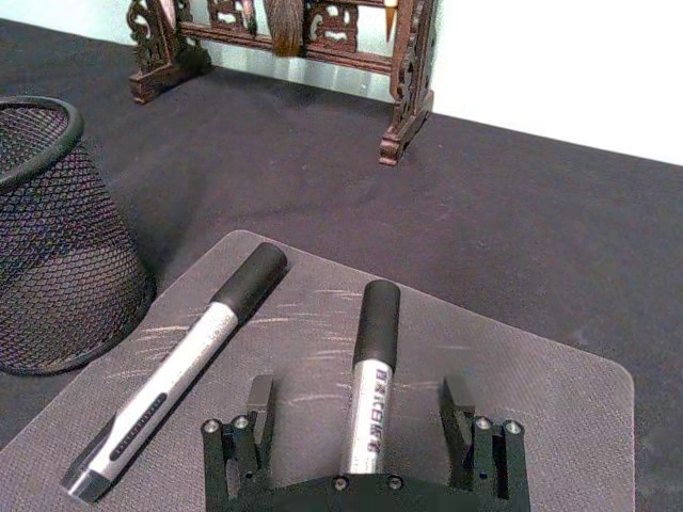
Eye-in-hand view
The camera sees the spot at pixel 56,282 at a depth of 6.7 inches.
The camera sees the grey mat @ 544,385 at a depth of 7.4 inches.
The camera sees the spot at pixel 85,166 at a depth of 6.8 inches.
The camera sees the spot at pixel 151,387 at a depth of 6.7 inches.
